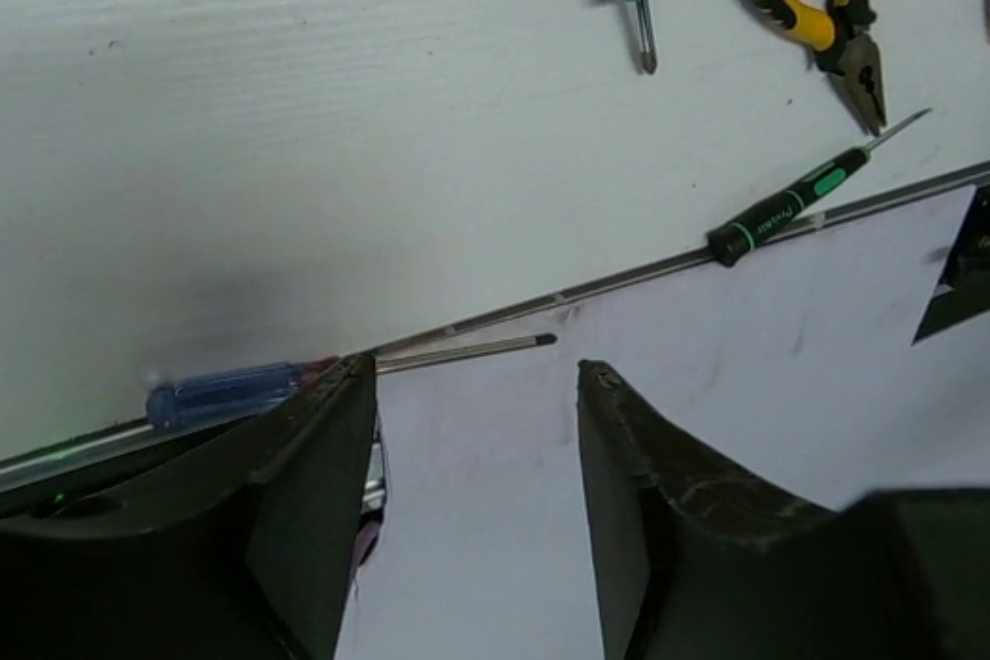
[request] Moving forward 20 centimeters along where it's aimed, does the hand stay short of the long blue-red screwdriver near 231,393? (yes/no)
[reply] No
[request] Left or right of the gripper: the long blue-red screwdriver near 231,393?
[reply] Left
